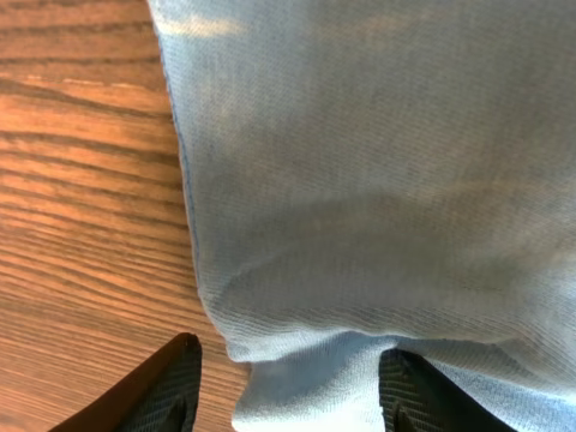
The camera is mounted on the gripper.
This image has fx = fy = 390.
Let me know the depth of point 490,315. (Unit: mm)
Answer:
Its depth is about 78 millimeters.
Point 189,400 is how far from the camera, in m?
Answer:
It's 0.086 meters away.
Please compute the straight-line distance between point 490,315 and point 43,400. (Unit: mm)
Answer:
Looks like 180 millimeters.
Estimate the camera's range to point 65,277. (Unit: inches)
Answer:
About 4.6 inches from the camera.
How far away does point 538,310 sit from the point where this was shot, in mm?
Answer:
Roughly 75 millimeters.
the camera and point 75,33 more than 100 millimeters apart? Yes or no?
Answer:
No
